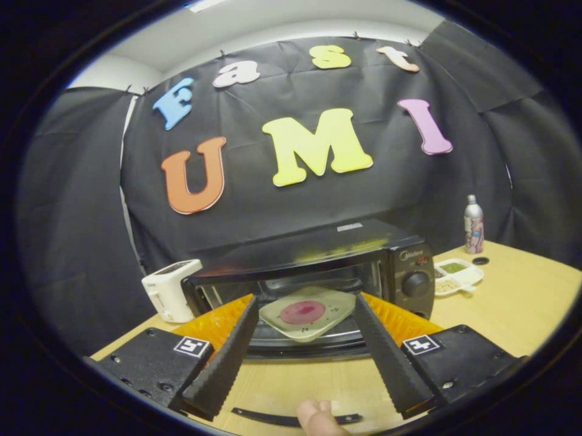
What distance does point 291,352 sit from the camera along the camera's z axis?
0.24 metres

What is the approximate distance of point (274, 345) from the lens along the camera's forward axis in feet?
0.84

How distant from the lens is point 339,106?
2.017ft

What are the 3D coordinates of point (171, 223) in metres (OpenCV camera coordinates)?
(-0.494, 0.022, 0.701)

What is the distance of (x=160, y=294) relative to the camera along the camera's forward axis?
411 millimetres

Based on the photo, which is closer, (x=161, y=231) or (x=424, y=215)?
(x=424, y=215)

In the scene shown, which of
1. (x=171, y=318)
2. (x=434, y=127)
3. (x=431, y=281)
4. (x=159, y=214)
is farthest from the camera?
(x=159, y=214)

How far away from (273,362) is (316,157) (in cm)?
64.5

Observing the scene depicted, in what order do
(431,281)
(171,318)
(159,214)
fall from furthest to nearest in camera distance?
1. (159,214)
2. (171,318)
3. (431,281)

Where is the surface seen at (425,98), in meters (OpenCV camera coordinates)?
(0.573, -0.604, 0.537)

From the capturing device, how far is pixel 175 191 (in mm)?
689

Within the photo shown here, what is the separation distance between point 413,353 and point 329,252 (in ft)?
0.65

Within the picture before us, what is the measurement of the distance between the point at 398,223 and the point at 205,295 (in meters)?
0.60

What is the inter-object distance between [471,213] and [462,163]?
341 mm

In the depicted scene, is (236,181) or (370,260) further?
(236,181)

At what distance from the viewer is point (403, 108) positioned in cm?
56.3

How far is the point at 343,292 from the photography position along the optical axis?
1.107ft

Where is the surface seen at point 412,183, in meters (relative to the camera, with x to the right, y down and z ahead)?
(0.415, -0.139, 0.569)

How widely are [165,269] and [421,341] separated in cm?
71.0

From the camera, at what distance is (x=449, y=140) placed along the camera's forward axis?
20.98 inches

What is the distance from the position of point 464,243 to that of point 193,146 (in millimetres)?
1174

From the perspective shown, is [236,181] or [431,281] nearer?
[431,281]

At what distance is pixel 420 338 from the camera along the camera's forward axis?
6.1cm
